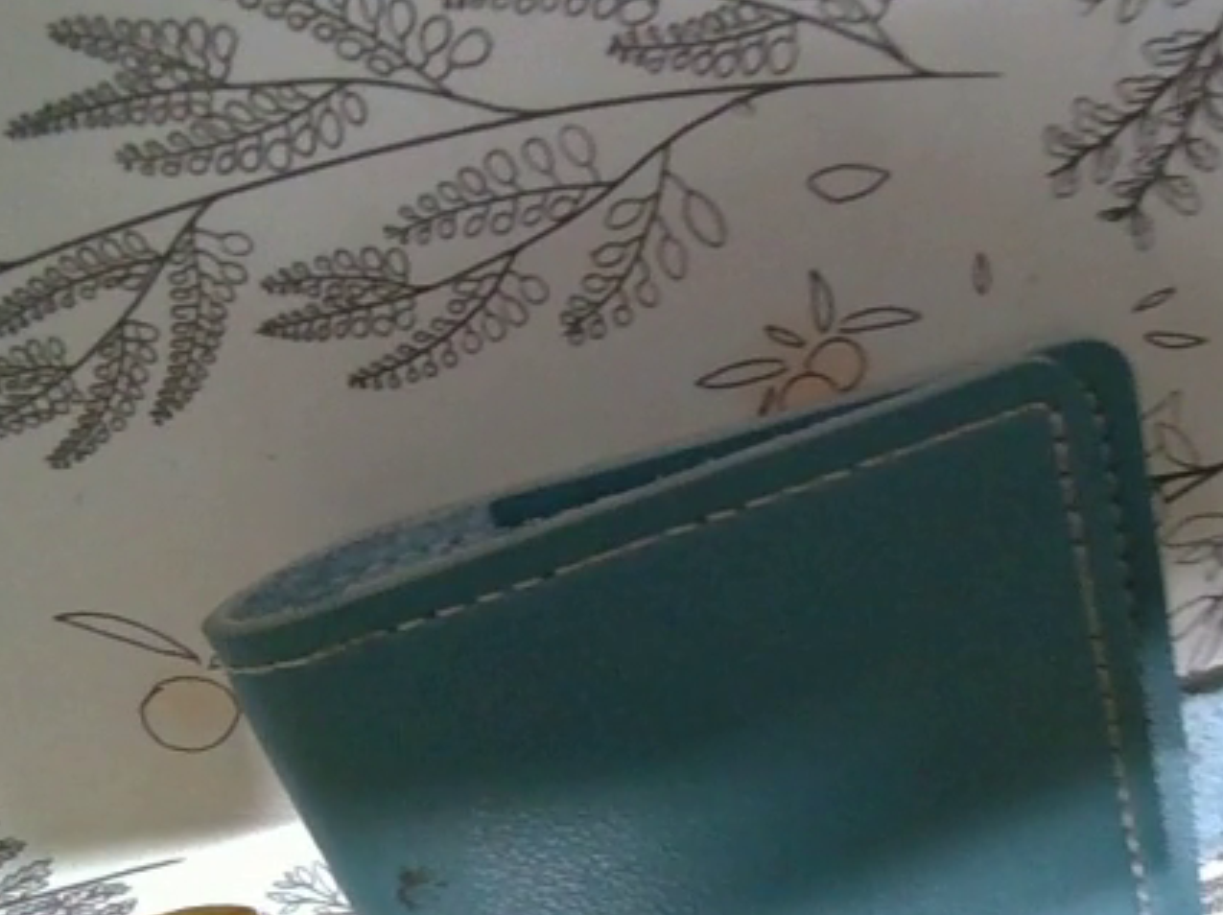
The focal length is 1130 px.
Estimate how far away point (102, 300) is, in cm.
8.9
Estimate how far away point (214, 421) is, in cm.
9.3
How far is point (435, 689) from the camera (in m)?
0.082
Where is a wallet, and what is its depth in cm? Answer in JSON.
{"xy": [735, 775], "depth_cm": 8.9}
